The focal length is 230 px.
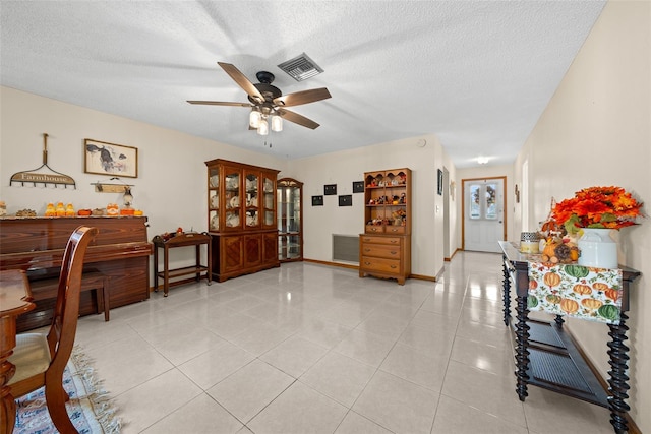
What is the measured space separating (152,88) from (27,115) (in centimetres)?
151

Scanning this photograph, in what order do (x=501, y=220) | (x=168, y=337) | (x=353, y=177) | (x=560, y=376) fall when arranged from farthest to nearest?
(x=501, y=220) → (x=353, y=177) → (x=168, y=337) → (x=560, y=376)

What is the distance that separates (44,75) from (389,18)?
3.41 meters

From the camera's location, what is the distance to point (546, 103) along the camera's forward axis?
294 centimetres

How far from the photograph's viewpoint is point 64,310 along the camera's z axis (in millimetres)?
1189

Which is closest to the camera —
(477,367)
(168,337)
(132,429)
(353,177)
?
(132,429)

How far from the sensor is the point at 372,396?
1.57 m

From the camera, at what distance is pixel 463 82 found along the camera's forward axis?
249cm

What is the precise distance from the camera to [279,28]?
175 centimetres

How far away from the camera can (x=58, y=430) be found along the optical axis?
1.24 m

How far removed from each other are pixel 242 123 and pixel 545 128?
4230 millimetres

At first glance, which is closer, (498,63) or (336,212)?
(498,63)

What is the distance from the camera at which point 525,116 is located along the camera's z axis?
334cm

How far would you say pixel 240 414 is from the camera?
1438 millimetres

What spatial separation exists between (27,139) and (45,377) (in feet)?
10.1

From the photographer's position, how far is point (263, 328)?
8.14 feet

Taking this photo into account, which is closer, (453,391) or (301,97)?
(453,391)

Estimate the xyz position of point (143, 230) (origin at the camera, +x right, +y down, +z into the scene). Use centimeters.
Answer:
(-255, 19, 330)

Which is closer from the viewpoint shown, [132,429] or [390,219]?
[132,429]

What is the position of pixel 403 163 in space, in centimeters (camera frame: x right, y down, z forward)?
(150, -104, 453)

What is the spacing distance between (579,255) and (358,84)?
2.34 m

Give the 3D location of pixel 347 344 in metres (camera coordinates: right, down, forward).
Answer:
(0.20, 1.19, 2.20)

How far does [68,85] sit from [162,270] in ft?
8.61
